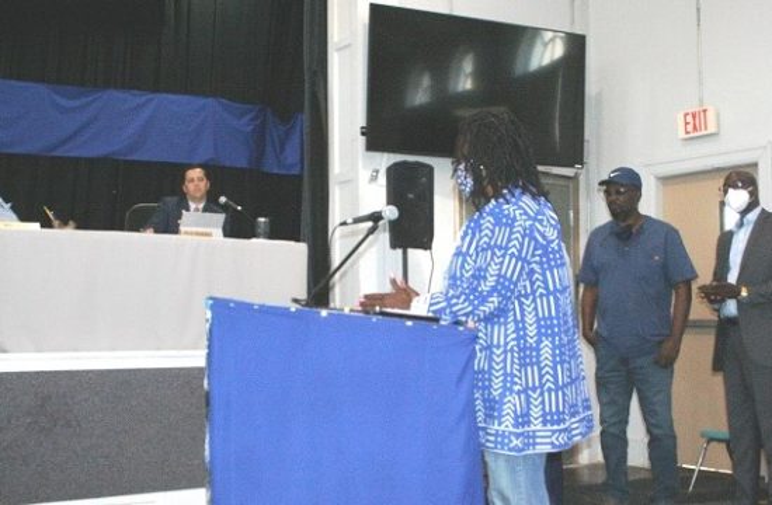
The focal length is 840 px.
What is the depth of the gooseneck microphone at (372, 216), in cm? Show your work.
Edges: (338, 223), (399, 215)
True size parallel to the image plane ≈ 18.2 cm
Size in pixels = sqrt((399 - 338)^2 + (223 - 215)^2) = 62 px
Depth = focal length * true size / size in pixels = 840 * 18.2 / 62 = 246.6 cm
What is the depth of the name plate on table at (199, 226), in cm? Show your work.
Edges: (178, 222), (224, 225)
True size parallel to the image plane ≈ 16.6 cm
Size in pixels = sqrt((224 - 178)^2 + (225 - 222)^2) = 46 px
Depth = focal length * true size / size in pixels = 840 * 16.6 / 46 = 303.1 cm
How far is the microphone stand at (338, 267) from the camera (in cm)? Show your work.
Edges: (294, 303), (379, 223)
True size parallel to the image plane ≈ 30.6 cm
Size in pixels = sqrt((379 - 294)^2 + (303 - 223)^2) = 117 px
Depth = focal length * true size / size in pixels = 840 * 30.6 / 117 = 219.7 cm
